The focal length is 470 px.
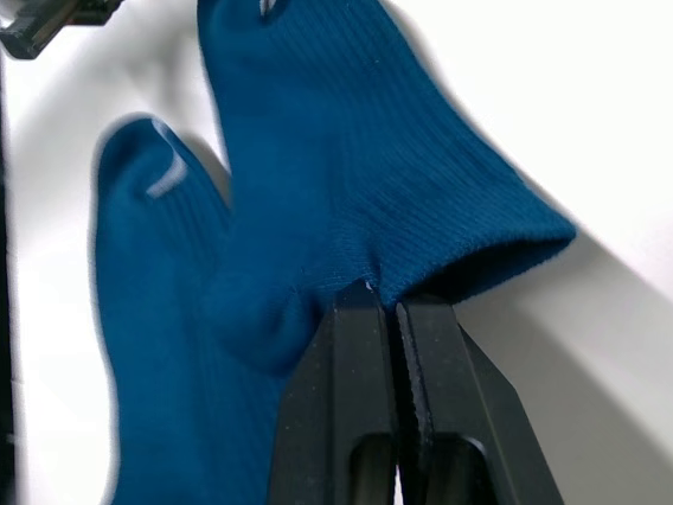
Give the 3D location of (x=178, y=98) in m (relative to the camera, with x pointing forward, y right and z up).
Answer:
(0.231, -0.080, 0.077)

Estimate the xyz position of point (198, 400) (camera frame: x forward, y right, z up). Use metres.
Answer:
(0.144, -0.043, -0.046)

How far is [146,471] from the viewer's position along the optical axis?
0.486ft

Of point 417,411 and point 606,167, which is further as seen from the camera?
point 606,167

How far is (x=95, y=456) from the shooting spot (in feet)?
0.591

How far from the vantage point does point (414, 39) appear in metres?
0.158

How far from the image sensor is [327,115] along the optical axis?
150mm

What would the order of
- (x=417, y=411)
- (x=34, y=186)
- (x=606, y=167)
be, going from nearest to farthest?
(x=417, y=411)
(x=606, y=167)
(x=34, y=186)

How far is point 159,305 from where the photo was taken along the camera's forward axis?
0.172 meters

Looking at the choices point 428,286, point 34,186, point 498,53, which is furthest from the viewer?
point 34,186

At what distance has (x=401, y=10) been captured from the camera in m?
0.166

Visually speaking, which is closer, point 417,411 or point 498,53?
point 417,411

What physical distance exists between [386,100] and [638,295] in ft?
0.276

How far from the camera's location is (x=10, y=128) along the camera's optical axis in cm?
33.3

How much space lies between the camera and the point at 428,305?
0.077m

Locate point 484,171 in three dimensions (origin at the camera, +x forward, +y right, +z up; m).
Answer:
(0.111, 0.036, 0.020)

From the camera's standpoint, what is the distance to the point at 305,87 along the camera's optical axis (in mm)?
159

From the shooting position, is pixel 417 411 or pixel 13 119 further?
pixel 13 119

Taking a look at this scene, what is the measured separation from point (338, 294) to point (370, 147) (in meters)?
0.062

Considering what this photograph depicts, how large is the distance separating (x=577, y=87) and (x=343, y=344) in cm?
10.7

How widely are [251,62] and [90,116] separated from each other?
151mm

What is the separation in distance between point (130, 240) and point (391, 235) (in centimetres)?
13.3

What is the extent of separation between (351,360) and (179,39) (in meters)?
0.241
